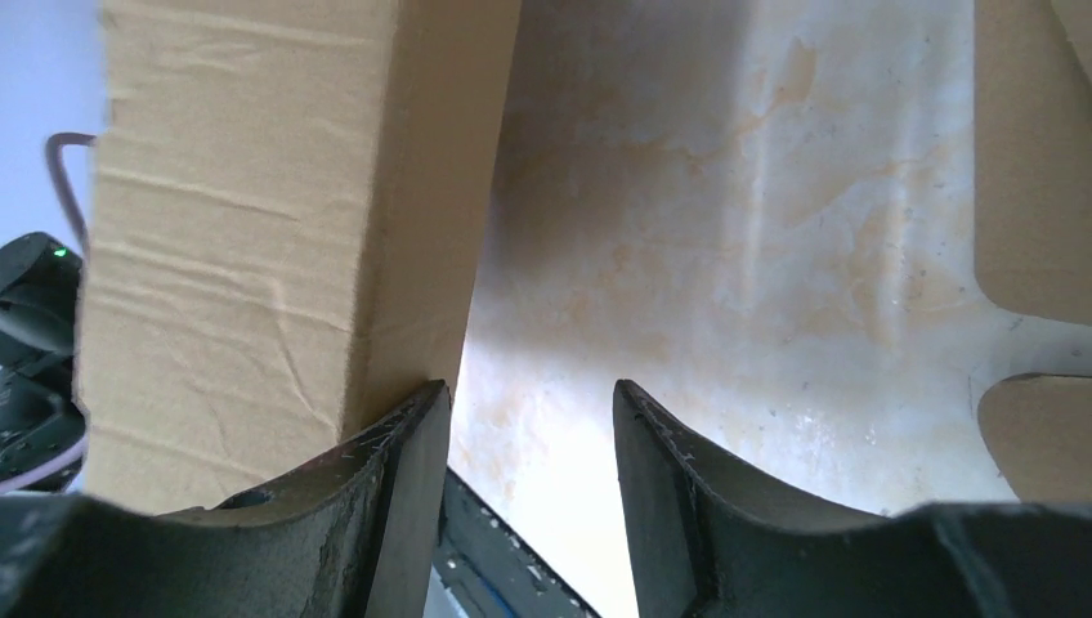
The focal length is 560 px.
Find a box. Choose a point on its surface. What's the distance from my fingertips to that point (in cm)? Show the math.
Where the fingertips would meet: at (531, 389), depth ≈ 14.9 cm
Box: at (294, 157), depth ≈ 12.7 cm
Forward = object depth − fingertip depth = 12.7 − 14.9 = -2.2 cm
Right of the fingertips ≈ -5.4 cm
Down from the fingertips ≈ -5.6 cm
Distance = √(forward² + right² + down²) = √((-2.2)² + (-5.4)² + (-5.6)²) = 8.1 cm
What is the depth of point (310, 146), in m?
0.125
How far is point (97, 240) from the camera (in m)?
0.144
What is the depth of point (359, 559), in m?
0.074
